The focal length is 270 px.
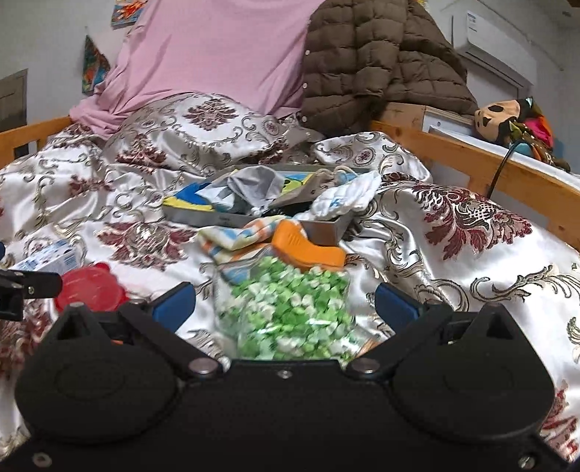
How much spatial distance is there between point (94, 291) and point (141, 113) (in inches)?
33.04

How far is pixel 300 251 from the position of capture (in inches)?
9.66

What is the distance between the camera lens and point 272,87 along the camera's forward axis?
108.9 cm

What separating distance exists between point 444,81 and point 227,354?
0.981 m

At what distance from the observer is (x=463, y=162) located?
45.2 cm

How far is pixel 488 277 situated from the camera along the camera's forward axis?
22.8cm

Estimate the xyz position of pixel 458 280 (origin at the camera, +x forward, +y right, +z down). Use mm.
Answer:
(248, 178, 47)

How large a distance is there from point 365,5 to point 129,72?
0.954 meters

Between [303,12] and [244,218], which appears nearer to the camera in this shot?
[244,218]

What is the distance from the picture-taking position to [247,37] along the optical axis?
99.2cm

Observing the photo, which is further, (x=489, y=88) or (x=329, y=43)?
(x=489, y=88)

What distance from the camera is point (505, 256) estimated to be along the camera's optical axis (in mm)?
233

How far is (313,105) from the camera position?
0.900 meters

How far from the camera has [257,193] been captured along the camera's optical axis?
40.9cm

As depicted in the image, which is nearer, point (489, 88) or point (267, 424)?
point (267, 424)

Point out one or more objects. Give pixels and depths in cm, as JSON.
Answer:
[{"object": "striped towel", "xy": [233, 239], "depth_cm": 28.6}, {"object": "white quilted cloth", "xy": [347, 198], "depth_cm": 32.5}, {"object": "grey tray", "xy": [218, 218], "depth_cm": 38.7}]

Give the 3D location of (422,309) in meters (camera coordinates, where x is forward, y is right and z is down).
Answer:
(0.091, 0.049, 0.027)

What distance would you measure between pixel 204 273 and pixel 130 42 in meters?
1.201
